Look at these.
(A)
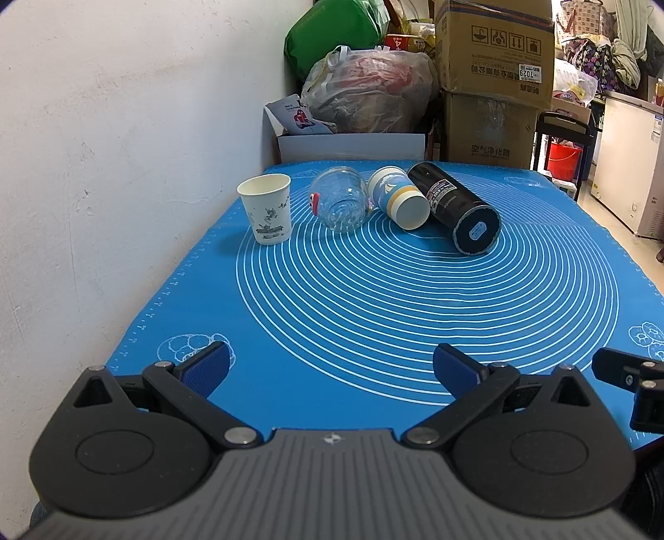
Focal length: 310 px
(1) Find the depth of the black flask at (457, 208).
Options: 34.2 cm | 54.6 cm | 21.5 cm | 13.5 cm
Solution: 34.2 cm
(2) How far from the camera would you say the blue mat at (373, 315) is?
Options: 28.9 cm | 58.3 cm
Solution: 28.9 cm
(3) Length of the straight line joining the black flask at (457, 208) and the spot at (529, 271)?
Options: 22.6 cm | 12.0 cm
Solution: 12.0 cm
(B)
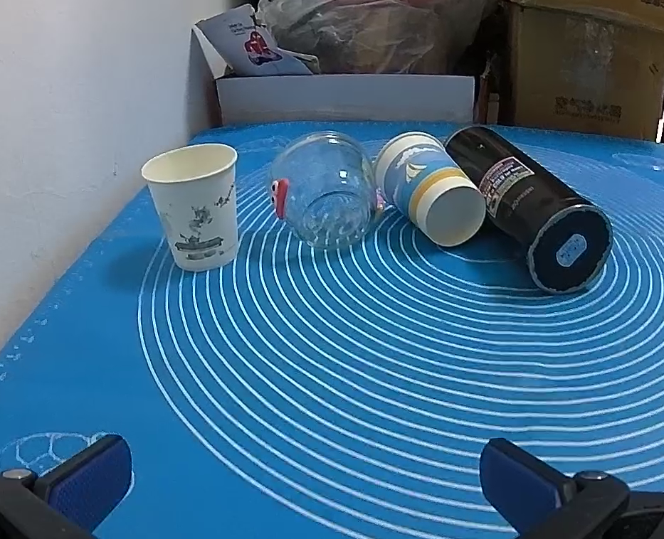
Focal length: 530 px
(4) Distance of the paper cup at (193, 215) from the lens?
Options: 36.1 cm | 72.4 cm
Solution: 36.1 cm
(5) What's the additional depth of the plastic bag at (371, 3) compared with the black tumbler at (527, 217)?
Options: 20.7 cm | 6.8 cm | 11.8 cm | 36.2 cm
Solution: 36.2 cm
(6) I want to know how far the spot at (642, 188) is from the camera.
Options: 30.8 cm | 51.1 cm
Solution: 51.1 cm
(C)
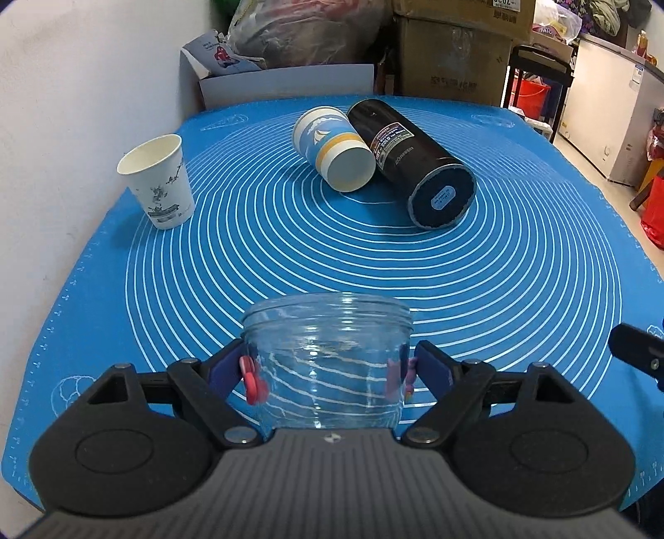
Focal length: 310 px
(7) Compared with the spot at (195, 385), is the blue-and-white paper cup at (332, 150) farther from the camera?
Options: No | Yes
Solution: Yes
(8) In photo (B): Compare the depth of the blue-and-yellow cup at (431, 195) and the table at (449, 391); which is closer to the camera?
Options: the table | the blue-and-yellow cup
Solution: the table
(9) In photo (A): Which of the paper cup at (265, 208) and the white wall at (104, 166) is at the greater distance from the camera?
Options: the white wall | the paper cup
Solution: the paper cup
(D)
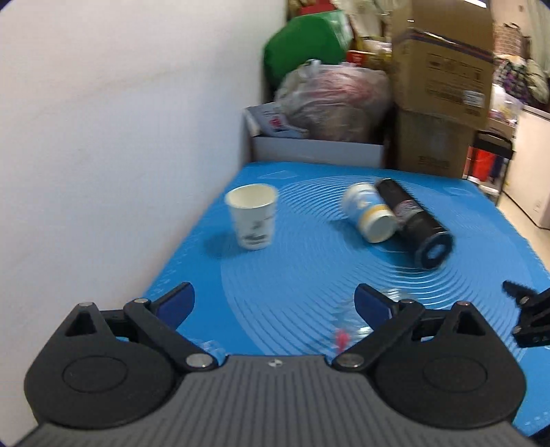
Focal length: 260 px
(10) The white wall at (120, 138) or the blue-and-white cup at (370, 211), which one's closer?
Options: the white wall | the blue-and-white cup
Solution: the white wall
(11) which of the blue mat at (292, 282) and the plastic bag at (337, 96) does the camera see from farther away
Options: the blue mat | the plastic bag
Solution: the plastic bag
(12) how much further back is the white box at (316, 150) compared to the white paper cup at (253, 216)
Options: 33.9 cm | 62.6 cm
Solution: 33.9 cm
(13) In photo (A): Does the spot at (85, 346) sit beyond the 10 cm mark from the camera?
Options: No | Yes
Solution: Yes
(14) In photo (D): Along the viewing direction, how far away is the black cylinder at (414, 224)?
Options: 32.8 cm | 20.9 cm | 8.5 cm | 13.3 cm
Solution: 32.8 cm
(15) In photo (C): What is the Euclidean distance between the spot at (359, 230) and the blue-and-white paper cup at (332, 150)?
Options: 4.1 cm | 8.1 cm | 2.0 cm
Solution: 8.1 cm
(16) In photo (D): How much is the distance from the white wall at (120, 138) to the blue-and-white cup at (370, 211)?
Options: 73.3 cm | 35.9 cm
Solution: 35.9 cm
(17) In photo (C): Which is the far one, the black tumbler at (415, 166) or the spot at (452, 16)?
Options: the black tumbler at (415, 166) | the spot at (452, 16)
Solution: the spot at (452, 16)
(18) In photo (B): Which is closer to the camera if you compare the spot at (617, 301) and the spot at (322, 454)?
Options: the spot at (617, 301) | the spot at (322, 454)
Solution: the spot at (322, 454)
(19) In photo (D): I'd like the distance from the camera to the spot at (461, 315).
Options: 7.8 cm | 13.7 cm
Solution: 7.8 cm
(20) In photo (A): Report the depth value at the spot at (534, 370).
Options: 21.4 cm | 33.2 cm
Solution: 21.4 cm
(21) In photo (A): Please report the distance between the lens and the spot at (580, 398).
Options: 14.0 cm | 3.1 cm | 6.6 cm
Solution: 6.6 cm
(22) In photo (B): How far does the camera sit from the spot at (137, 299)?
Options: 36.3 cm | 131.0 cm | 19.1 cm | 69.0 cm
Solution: 36.3 cm
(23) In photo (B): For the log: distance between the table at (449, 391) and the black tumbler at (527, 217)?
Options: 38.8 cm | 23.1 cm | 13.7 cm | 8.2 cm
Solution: 13.7 cm
